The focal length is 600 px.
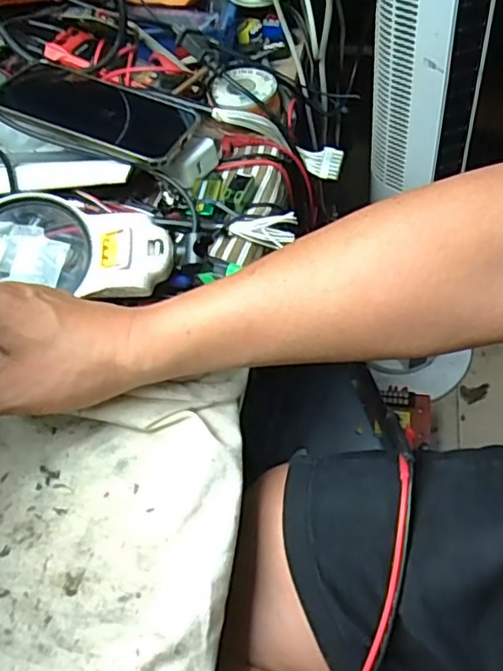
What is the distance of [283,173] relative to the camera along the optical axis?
1.772 ft

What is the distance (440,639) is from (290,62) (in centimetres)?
53.8

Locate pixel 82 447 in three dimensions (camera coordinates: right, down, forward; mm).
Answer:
(-100, 65, 379)

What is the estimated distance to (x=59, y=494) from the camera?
374 mm

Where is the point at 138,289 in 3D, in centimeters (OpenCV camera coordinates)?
(-7.6, -3.2, 41.7)

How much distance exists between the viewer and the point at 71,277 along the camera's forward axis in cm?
43.5

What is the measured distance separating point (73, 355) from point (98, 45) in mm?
335

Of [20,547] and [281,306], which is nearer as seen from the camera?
[281,306]

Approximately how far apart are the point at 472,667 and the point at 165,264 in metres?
0.321

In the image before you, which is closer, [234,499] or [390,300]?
[390,300]

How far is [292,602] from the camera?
39.2 cm

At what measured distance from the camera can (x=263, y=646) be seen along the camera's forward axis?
404 mm

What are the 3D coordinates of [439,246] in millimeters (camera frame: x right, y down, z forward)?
(92, -43, 282)

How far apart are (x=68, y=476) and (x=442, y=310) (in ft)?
0.781

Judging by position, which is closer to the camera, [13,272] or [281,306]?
[281,306]

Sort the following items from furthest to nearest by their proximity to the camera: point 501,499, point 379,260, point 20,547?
point 501,499 > point 20,547 > point 379,260

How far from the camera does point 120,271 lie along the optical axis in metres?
0.413

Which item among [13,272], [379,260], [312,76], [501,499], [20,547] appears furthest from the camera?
[312,76]

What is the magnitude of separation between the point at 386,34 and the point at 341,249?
1.368 feet

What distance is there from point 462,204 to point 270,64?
410 millimetres

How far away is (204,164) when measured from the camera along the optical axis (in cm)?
51.2

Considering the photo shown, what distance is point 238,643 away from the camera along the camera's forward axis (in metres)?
0.408

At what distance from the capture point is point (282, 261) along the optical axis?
325 mm
